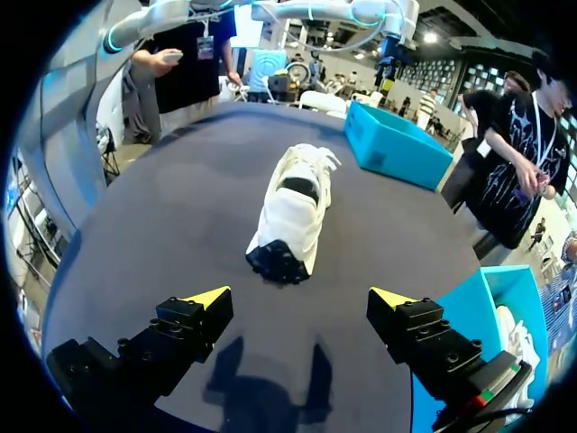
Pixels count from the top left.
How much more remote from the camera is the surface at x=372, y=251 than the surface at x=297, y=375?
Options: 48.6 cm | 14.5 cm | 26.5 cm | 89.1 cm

14.5 cm

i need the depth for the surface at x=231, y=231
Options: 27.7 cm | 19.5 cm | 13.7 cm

27.7 cm

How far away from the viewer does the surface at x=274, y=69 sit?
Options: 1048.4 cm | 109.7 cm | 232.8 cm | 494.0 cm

232.8 cm

